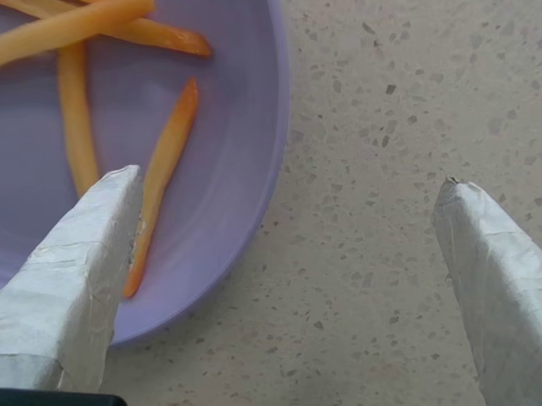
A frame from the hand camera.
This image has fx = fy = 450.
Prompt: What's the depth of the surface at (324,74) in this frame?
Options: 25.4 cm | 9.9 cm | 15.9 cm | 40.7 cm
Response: 15.9 cm

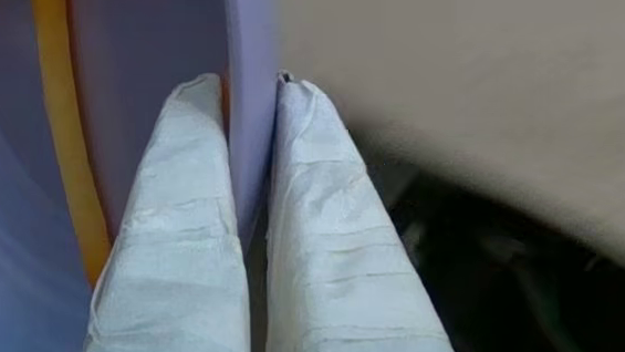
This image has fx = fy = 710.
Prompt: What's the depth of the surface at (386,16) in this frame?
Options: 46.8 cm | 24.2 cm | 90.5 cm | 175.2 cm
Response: 24.2 cm

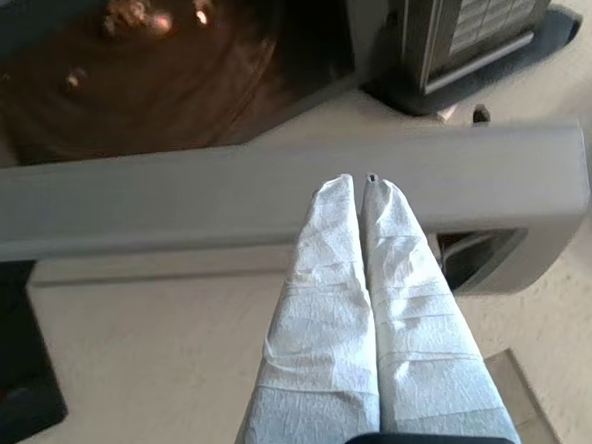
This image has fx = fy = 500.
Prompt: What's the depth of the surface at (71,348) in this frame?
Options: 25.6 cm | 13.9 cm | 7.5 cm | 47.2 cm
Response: 47.2 cm

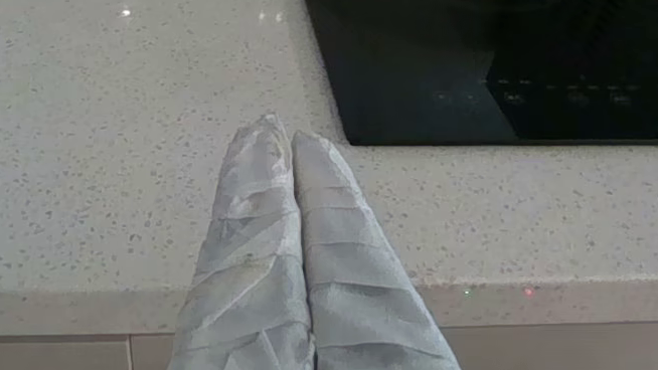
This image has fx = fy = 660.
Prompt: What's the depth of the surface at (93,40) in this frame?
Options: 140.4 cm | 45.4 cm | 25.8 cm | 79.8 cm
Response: 45.4 cm

